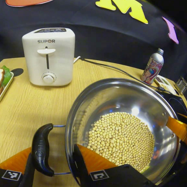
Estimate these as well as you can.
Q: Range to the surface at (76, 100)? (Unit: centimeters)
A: Approx. 16.0 cm.
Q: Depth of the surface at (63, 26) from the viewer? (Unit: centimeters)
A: Approx. 39.4 cm.
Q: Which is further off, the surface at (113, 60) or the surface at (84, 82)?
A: The surface at (113, 60).
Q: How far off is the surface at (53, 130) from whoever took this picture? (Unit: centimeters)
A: Approx. 18.0 cm.
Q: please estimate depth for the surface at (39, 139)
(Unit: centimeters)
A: Approx. 10.0 cm.
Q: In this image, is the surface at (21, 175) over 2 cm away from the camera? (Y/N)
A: Y.
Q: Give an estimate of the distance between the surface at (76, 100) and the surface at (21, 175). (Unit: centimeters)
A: Approx. 13.6 cm.
